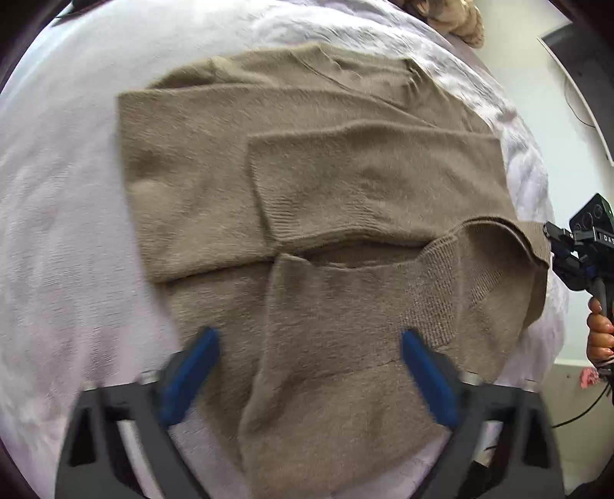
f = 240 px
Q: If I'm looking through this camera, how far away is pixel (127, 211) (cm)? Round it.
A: 11 centimetres.
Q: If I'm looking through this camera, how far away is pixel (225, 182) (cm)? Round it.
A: 13 centimetres.
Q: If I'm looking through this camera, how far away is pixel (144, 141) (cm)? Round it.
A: 12 centimetres.
